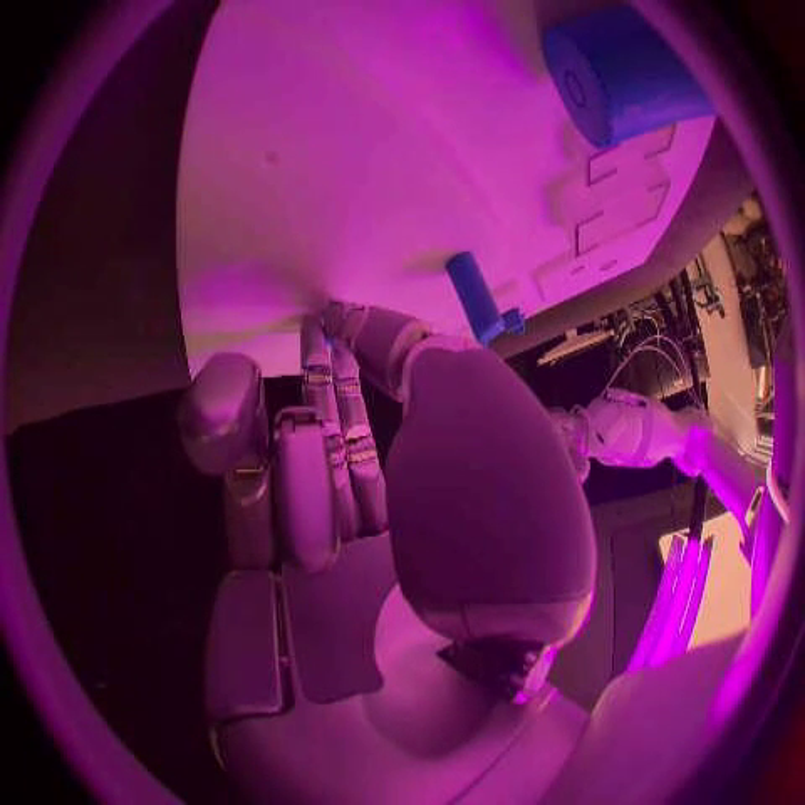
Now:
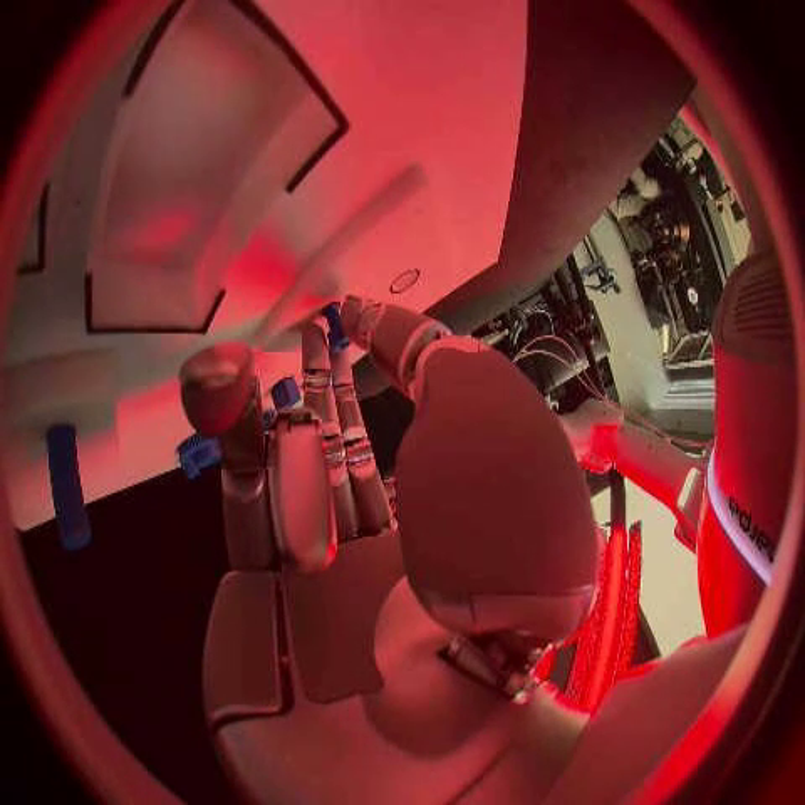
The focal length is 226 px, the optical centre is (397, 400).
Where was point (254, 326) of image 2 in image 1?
[549, 263]
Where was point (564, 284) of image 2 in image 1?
[676, 292]
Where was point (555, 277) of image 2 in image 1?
[670, 284]
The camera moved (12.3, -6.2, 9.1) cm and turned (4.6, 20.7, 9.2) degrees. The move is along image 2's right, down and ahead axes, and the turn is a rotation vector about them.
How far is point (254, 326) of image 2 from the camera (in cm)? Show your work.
Match in image 1: (549, 263)
Lens distortion: too large to triangulate
Depth ≈ 9.9 cm
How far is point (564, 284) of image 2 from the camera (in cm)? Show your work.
Match in image 1: (676, 292)
Lens distortion: too large to triangulate
Depth ≈ 46.1 cm
